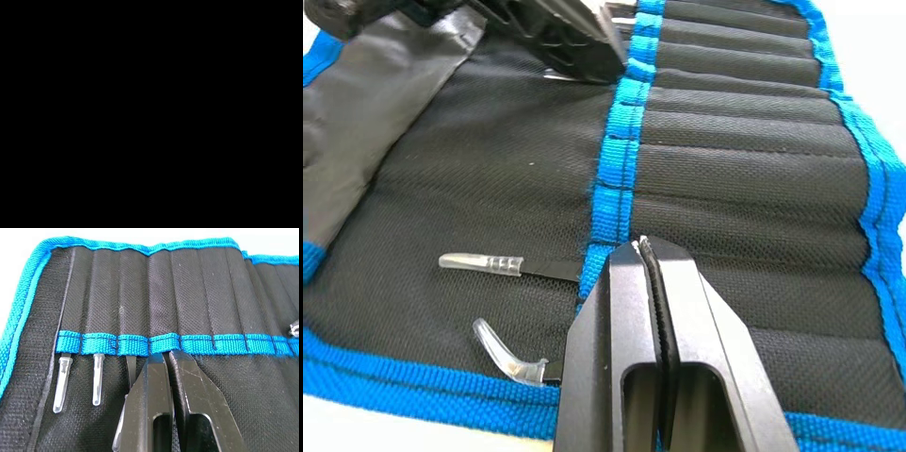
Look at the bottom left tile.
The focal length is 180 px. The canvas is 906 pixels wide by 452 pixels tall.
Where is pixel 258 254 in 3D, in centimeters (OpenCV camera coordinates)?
(8.8, -6.9, 14.8)

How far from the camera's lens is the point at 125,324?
105 mm

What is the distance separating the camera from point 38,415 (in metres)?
0.078

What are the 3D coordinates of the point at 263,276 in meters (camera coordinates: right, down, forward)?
(0.086, -0.047, 0.137)

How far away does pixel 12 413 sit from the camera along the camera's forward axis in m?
0.077

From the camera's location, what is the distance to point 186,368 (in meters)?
0.072

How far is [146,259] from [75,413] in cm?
10.7

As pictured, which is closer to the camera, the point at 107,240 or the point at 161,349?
the point at 161,349

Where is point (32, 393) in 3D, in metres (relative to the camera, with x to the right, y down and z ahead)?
(-0.052, 0.024, 0.082)

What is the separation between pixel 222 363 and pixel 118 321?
6.2 cm

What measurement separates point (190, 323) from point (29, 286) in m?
0.097

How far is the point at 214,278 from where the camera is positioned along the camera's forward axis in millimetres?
120

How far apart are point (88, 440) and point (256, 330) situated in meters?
0.102

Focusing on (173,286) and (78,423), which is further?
(173,286)

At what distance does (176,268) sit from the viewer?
4.92 inches

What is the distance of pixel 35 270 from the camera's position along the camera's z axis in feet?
0.373

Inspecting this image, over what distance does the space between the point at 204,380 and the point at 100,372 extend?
51mm

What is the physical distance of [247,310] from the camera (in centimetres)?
11.1

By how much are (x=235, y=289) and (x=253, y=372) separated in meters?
0.054

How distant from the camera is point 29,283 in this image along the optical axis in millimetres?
108

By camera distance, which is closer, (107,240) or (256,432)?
(256,432)
